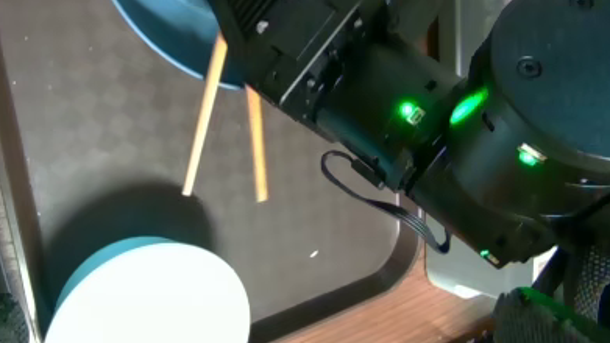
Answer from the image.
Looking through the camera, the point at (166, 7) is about 29.0 cm away.
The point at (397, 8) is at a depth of 22.9 cm.
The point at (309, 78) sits 21.5 cm from the camera.
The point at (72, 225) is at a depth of 29.3 cm.
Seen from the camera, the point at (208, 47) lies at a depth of 30.1 cm.
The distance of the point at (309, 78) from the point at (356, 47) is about 2.8 cm.
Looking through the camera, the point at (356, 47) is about 22.5 cm away.
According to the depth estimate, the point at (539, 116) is 13.1 cm from the camera.
